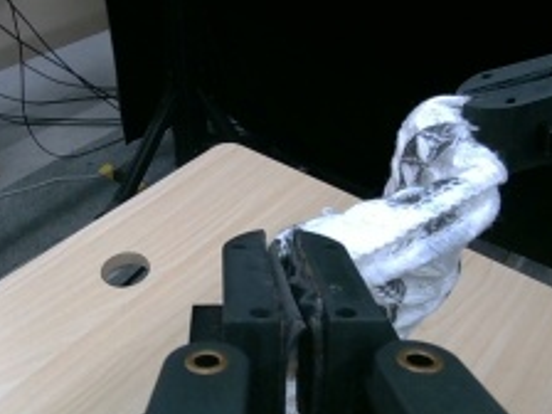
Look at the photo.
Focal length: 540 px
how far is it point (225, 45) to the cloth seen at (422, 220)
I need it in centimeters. 136.9
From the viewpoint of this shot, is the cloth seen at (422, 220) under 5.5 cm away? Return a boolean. False
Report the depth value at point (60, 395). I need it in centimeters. 41.4
